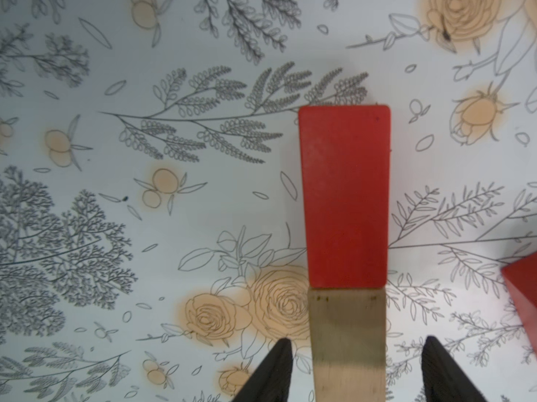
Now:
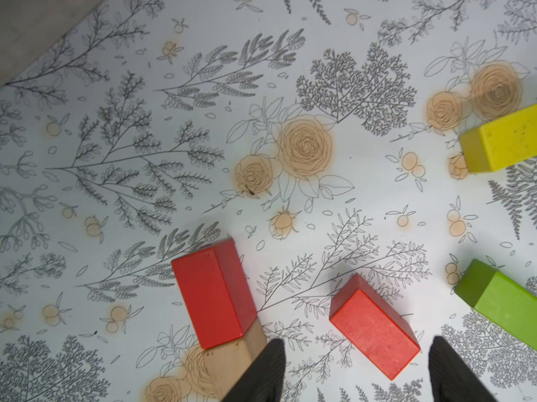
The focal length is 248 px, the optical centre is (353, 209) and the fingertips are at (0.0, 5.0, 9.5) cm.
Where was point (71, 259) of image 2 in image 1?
[98, 59]
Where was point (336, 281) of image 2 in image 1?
[521, 244]
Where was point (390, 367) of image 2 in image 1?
out of view
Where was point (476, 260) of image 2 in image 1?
out of view
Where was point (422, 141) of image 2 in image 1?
out of view
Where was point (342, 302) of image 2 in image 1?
out of view
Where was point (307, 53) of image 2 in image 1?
out of view
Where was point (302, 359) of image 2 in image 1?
[420, 335]
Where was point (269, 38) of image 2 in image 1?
out of view
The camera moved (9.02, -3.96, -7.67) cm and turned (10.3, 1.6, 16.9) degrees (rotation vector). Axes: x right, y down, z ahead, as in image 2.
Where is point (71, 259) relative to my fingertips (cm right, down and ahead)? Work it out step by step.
In image 1: (98, 59)
Lens distortion: small, but non-square pixels can throw off triangulation
Depth by eye ≈ 17.8 cm
Right of the camera ≈ -20.4 cm
Down from the camera ≈ 3.4 cm
Offset = (right, down, depth) - fingertips = (-20.4, 3.4, 17.8) - (0.0, 5.0, 9.5) = (-20.4, -1.6, 8.3) cm
Between the fingers? no
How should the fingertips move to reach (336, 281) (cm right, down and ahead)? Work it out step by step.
In image 1: (521, 244)
Lens distortion: small
Corrected for the turn = (521, 244) rotated by (-10.3, -1.6, -16.9) degrees = (524, 239)
Parallax in x = 524 - 336 = 188 px
Pixels from centre = 524 - 353 = 171 px
Depth = (focal length * move right - pixels from centre * move ahead) / parallax = (248 * 9.02 - 171 * (-7.67)) / 188 = (2236.96 - (-1311.57)) / 188 = 3548.53 / 188 = 18.9 cm
Right of the camera ≈ -1.3 cm
Down from the camera ≈ 5.2 cm
Offset = (right, down, depth) - fingertips = (-1.3, 5.2, 18.9) - (0.0, 5.0, 9.5) = (-1.3, 0.2, 9.4) cm
Between the fingers? no
